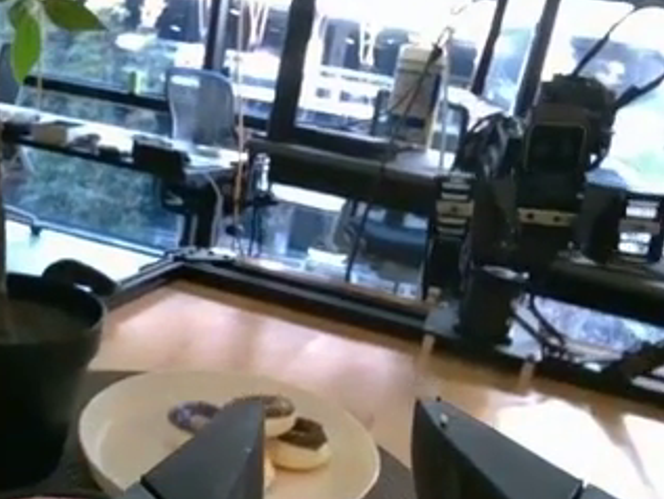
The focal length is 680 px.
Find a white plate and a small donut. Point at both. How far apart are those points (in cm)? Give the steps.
White plate: pixel (128, 435), depth ≈ 45.6 cm
Small donut: pixel (300, 447), depth ≈ 45.0 cm
Difference across the image ≈ 11.6 cm
Depth difference = 45.6 − 45.0 = 0.6 cm
Total distance = √(difference across the image² + depth difference²) = √(11.6² + 0.6²) = 11.6 cm
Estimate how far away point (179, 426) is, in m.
0.45
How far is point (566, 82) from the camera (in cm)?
54.6
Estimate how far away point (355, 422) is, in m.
0.49
